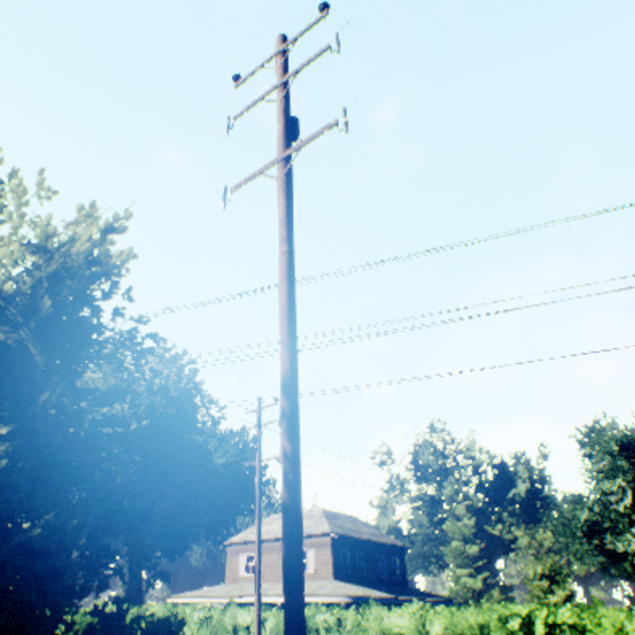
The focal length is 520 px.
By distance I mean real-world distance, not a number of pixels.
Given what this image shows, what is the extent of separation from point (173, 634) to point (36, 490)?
121 ft

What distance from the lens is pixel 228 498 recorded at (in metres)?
57.7

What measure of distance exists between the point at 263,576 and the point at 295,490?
118 ft

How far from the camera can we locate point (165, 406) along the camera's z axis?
6285 centimetres

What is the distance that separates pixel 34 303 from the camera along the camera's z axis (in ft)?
14.1

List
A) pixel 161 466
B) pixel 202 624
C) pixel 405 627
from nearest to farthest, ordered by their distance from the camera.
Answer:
pixel 405 627, pixel 202 624, pixel 161 466

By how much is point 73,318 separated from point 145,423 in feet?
180

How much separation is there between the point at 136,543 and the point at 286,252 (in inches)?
2711

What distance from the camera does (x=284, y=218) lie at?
24.3 ft

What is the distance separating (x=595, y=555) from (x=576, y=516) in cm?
777

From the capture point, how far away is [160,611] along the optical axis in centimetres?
3336

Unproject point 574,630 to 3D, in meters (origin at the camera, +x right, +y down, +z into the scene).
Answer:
(7.10, 8.90, 14.99)

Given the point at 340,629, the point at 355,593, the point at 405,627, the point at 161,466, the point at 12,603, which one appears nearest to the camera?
the point at 12,603

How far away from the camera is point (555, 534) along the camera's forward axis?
2287 inches

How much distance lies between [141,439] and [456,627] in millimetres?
46849

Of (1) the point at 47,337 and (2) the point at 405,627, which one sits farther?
(2) the point at 405,627

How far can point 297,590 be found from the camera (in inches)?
196

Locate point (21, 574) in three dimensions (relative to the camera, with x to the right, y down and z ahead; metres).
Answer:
(-2.53, 2.20, 3.95)

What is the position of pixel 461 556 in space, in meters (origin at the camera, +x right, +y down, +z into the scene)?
(19.74, 34.10, 73.80)

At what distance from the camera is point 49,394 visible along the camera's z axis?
13.5ft

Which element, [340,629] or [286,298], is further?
[340,629]

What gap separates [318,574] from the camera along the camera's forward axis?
3428cm

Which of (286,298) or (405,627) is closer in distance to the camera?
(286,298)
